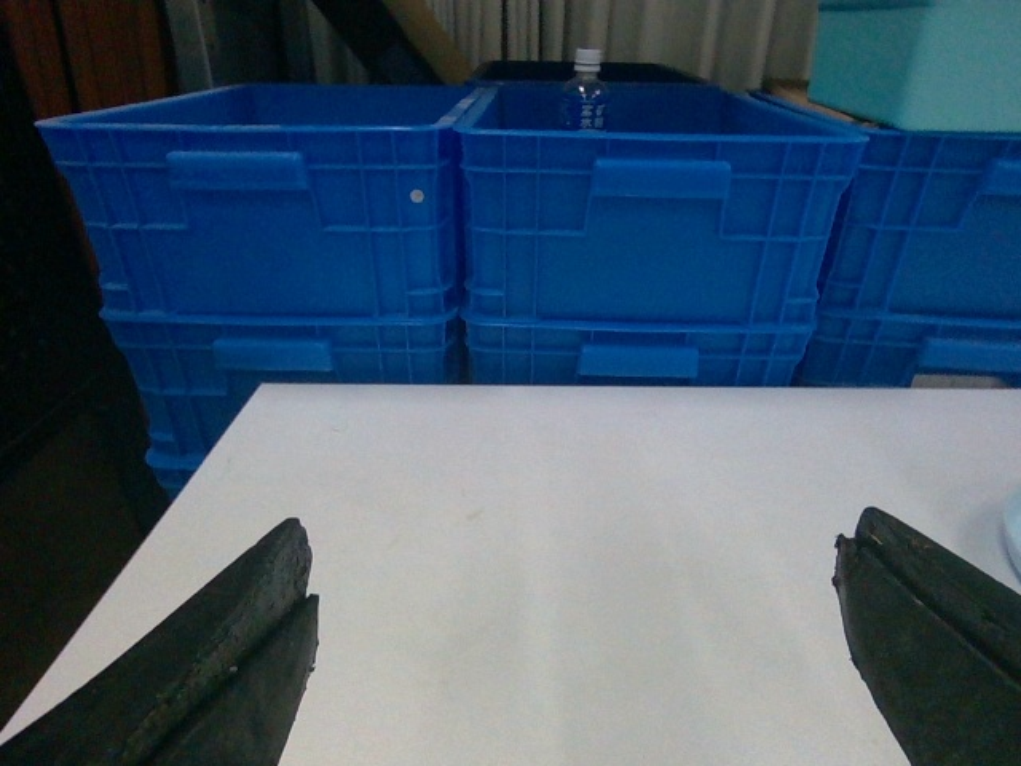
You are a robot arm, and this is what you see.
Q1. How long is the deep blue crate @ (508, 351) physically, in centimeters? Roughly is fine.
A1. 30 cm

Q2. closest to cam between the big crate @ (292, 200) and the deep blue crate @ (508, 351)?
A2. The big crate

